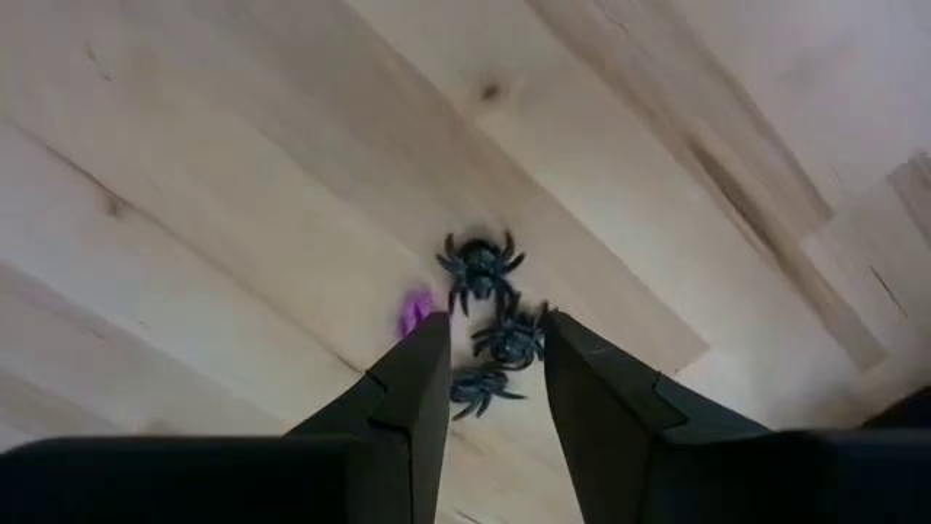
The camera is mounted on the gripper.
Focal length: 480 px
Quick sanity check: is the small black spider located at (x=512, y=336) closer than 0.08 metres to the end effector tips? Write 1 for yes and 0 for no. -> 1
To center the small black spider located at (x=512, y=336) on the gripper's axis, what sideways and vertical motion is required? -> right: 0.007 metres, down: 0.028 metres
